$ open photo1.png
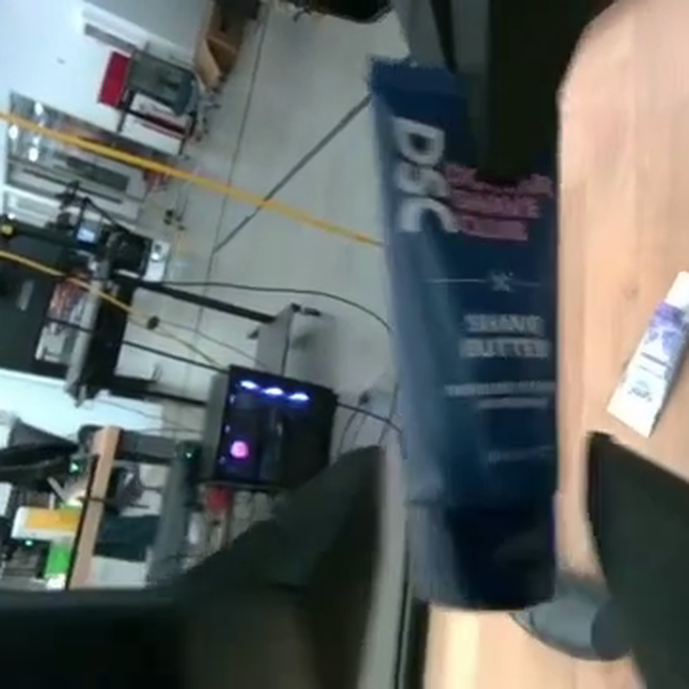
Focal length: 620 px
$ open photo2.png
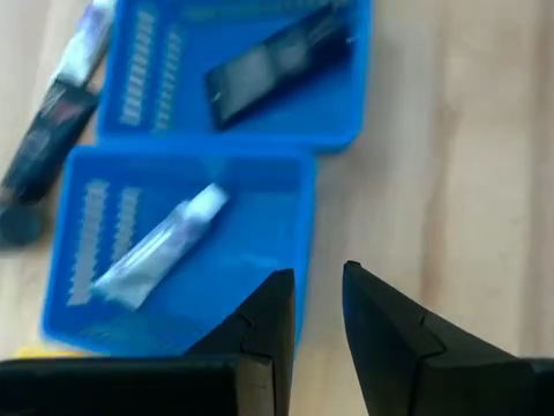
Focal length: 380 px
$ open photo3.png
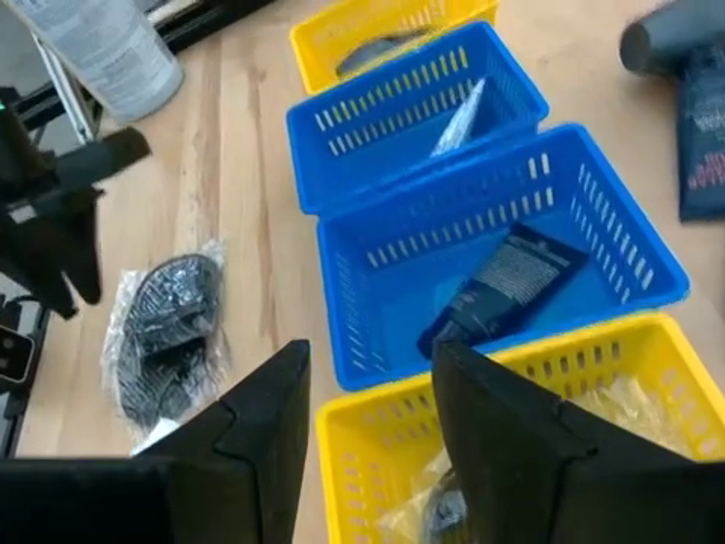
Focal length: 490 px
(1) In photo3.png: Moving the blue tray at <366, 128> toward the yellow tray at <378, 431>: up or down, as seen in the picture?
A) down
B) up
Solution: A
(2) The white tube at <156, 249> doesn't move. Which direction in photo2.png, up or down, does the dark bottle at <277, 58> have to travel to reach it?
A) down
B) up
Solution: A
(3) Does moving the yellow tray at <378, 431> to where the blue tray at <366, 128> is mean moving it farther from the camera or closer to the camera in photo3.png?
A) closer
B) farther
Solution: B
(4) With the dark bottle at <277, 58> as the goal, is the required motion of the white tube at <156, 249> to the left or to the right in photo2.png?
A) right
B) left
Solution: A
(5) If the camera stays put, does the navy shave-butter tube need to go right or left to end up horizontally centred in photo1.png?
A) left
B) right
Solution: A
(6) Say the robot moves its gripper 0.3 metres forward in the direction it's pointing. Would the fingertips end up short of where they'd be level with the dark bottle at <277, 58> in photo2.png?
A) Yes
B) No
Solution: B
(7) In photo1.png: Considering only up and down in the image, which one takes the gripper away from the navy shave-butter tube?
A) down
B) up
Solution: A
